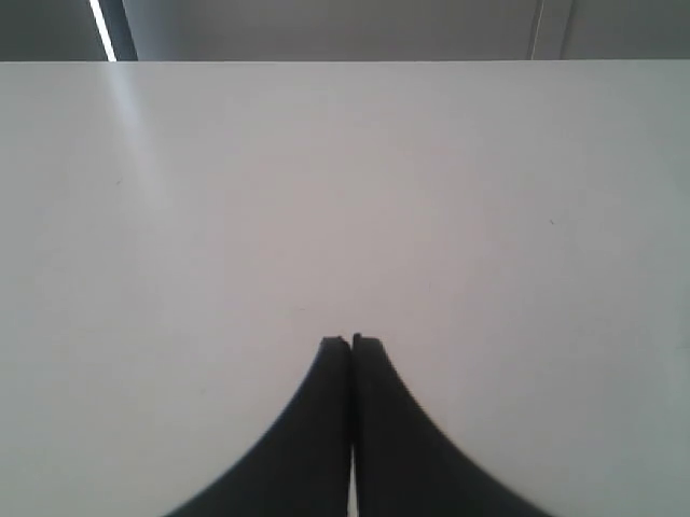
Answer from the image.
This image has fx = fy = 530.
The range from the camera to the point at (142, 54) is 97.6 cm.
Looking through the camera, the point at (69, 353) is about 31.4 cm away.
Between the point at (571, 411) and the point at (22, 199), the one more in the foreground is the point at (571, 411).
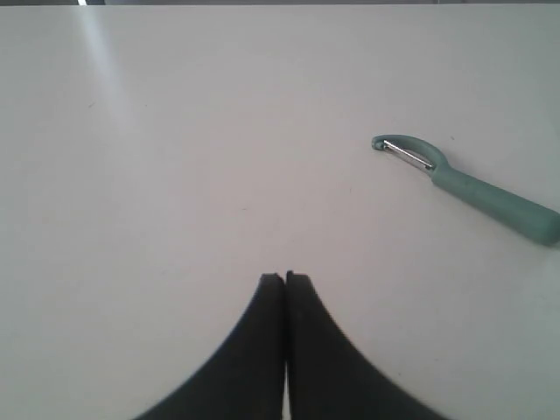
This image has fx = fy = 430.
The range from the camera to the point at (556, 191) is 33.8 cm.
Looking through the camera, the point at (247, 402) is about 6.3 cm away.
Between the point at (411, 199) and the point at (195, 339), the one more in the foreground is the point at (195, 339).
